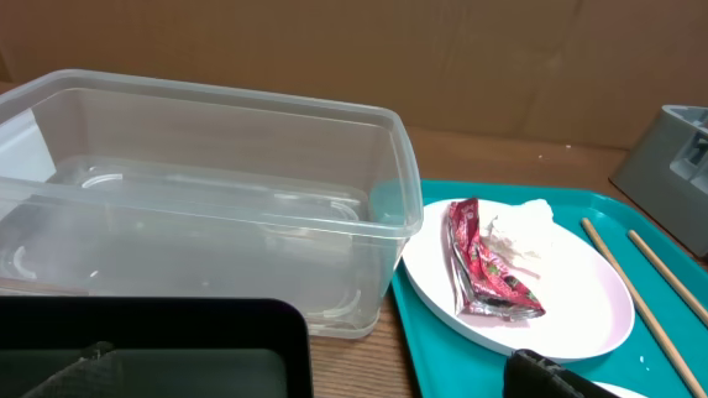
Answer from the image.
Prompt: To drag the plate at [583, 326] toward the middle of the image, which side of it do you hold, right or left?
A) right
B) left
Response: B

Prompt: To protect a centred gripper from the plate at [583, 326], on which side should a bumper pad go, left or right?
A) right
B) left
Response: A

